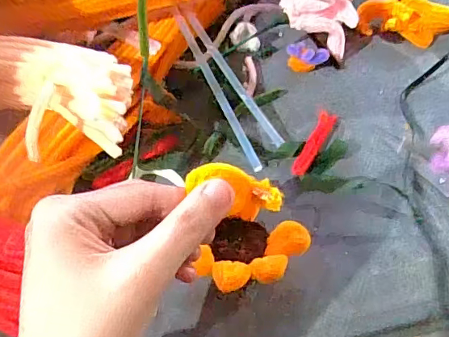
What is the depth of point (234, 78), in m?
0.403
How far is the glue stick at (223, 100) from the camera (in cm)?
39.9
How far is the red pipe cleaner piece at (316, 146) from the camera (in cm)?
38.2
